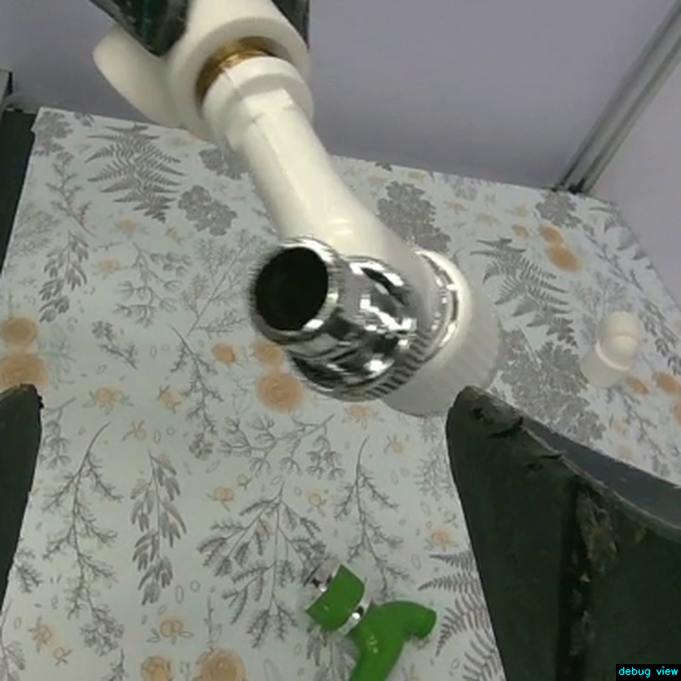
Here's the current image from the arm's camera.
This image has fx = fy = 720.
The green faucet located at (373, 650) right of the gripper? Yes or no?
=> yes
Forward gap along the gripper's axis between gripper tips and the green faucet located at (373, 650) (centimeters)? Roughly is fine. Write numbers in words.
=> four centimetres
